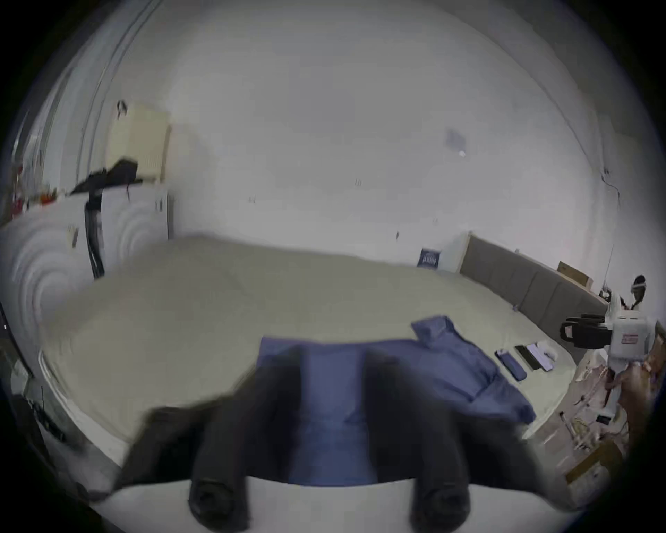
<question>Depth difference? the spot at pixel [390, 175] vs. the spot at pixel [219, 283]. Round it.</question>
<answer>52 cm</answer>
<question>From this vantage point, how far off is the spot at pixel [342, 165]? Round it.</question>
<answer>109 cm</answer>
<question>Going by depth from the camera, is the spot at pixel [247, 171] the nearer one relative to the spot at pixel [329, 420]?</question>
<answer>nope</answer>
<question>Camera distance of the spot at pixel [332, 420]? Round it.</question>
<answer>26 cm</answer>
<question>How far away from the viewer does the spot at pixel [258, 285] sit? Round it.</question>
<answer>67 cm</answer>
